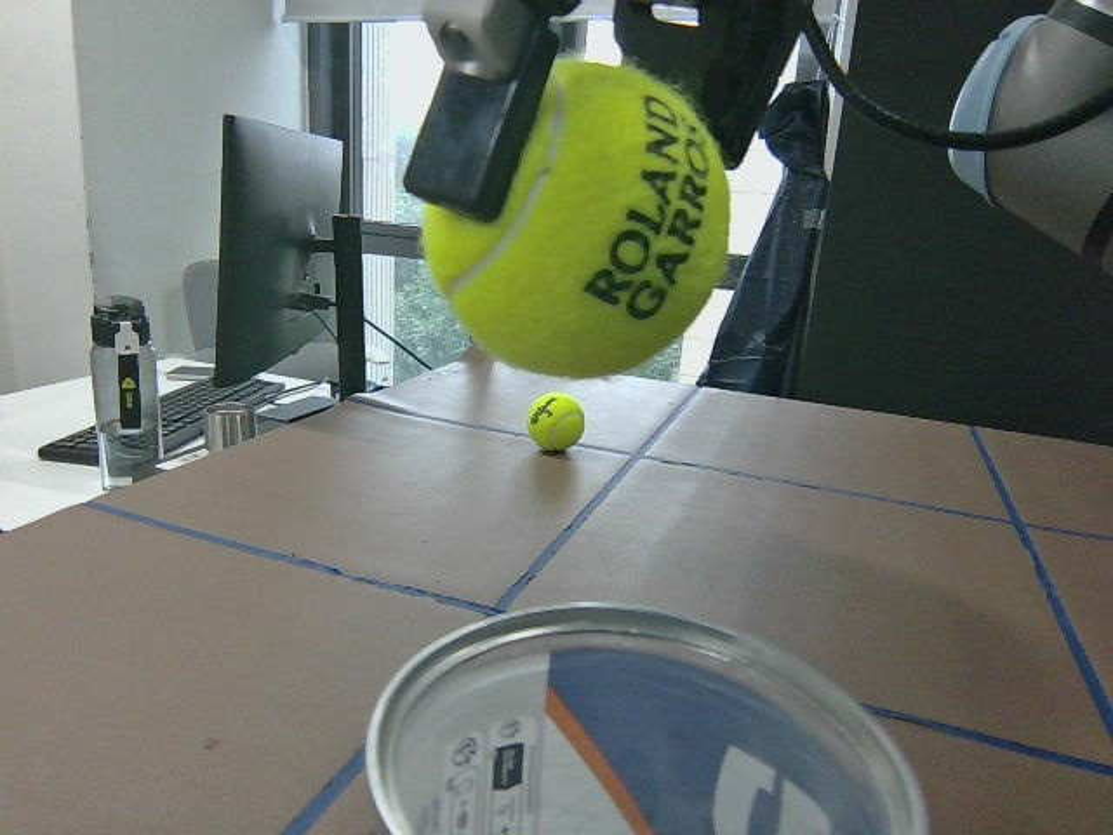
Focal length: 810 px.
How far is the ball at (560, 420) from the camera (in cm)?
92.2
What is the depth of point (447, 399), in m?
1.133
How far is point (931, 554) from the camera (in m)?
0.731
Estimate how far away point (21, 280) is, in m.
2.180
